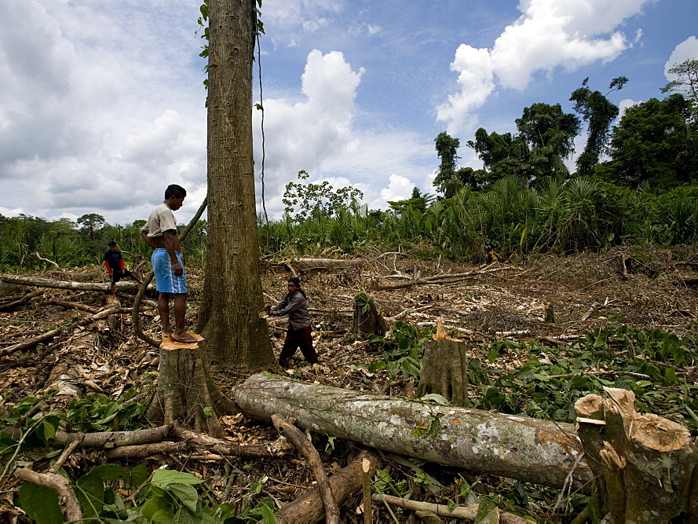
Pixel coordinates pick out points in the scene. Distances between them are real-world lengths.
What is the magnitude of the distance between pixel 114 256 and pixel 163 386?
14.1 feet

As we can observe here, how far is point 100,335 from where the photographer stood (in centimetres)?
444

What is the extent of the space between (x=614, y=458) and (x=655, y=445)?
0.46 ft

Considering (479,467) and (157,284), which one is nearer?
(479,467)

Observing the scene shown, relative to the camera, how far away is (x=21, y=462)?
2.12 m

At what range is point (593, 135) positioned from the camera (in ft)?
107

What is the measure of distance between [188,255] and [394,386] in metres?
7.83

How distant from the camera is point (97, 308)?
541 centimetres

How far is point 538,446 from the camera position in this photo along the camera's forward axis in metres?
1.94

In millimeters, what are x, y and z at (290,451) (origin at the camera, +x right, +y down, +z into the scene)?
(-365, 1189, 2464)

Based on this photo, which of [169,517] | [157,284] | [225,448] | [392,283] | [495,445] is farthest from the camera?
[392,283]

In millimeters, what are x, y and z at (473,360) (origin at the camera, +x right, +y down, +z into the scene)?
(1121, 888, 3548)

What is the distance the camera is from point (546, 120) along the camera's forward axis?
31.2 m

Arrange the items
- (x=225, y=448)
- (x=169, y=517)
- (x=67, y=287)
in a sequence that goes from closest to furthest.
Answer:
1. (x=169, y=517)
2. (x=225, y=448)
3. (x=67, y=287)

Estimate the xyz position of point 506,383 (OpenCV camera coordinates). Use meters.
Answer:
(1.31, 1.01, 3.25)

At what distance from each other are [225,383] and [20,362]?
2.16 metres

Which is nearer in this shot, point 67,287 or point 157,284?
point 157,284

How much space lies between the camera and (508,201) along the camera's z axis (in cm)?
1089

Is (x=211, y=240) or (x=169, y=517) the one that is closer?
(x=169, y=517)

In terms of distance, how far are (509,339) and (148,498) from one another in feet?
12.0

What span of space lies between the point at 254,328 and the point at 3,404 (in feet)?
6.31

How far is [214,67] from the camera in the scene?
3.53m

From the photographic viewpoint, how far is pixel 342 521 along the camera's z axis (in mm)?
2017
